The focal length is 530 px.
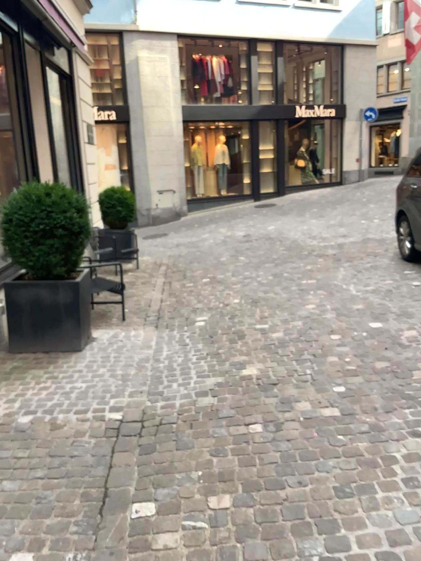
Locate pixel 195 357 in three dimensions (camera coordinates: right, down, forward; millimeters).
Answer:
(-115, 595, 4101)

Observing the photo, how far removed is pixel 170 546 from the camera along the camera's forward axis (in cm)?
205

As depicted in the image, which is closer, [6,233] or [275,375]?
[275,375]

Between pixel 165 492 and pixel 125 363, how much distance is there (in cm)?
181

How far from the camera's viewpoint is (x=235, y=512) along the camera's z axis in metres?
2.21

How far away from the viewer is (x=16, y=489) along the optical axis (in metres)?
2.45

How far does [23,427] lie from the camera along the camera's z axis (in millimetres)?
3053

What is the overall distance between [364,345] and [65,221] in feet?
8.27

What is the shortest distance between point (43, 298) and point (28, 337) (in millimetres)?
380

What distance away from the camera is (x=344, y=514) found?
2.13 metres

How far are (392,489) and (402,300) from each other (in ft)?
9.64

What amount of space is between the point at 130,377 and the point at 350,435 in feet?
5.48

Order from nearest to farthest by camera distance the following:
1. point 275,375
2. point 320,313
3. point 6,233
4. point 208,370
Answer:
point 275,375, point 208,370, point 6,233, point 320,313

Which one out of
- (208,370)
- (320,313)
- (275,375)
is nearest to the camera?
(275,375)

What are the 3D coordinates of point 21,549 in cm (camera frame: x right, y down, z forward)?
(-73, 104, 208)

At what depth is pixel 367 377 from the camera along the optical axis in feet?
11.1

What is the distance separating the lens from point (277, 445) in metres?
2.68

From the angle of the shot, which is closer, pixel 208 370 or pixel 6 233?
pixel 208 370

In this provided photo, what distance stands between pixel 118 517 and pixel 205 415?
3.12 ft

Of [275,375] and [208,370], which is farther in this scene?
[208,370]

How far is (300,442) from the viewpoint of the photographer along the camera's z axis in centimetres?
268

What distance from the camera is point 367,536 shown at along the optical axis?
200cm

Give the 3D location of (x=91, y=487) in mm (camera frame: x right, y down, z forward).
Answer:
(-548, 948, 2453)
